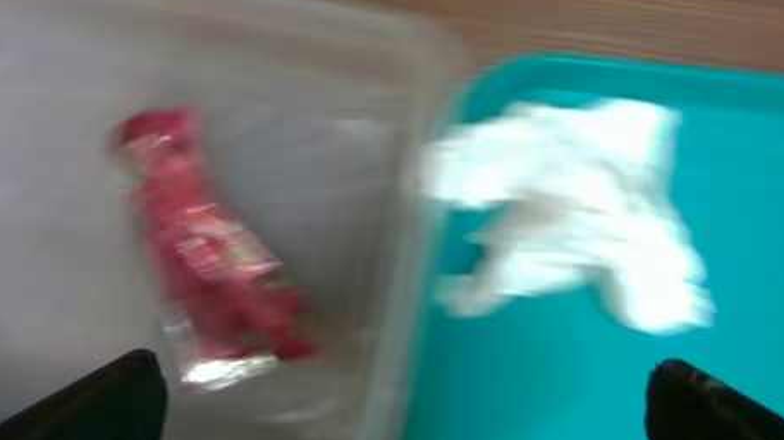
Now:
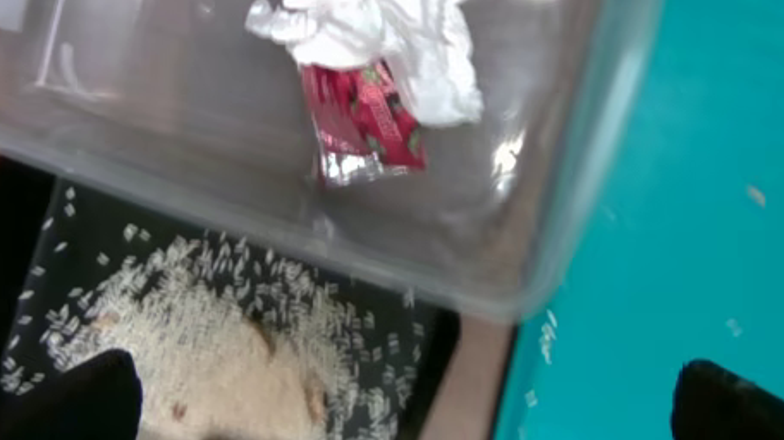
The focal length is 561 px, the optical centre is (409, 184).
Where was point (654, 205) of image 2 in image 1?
[534, 375]
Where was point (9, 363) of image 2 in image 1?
out of view
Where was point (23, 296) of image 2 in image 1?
out of view
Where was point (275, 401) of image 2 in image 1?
out of view
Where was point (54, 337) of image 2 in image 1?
out of view
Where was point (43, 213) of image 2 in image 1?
out of view
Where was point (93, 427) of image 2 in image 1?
on the gripper
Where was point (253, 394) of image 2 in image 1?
out of view
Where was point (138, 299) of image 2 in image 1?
out of view
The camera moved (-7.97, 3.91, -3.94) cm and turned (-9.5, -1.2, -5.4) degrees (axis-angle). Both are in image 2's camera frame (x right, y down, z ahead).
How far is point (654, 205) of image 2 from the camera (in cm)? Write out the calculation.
Same point in image 1: (534, 375)
Lens distortion: small
Without the rotation = (534, 375) rotated by (9.5, 1.2, 5.4) degrees = (527, 287)
Parallax in x = 527 - 654 = -127 px
Pixels from centre = 527 - 409 = 118 px
Depth = (focal length × move right - pixels from centre × move ahead) / parallax = (561 × (-7.97) - 118 × (-3.94)) / (-127) = (-4471.17 - (-464.92)) / (-127) = -4006.25 / (-127) = 31.5 cm
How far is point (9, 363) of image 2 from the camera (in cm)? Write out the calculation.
Same point in image 1: out of view, so can't triangulate
Depth by eye ≈ 34.8 cm
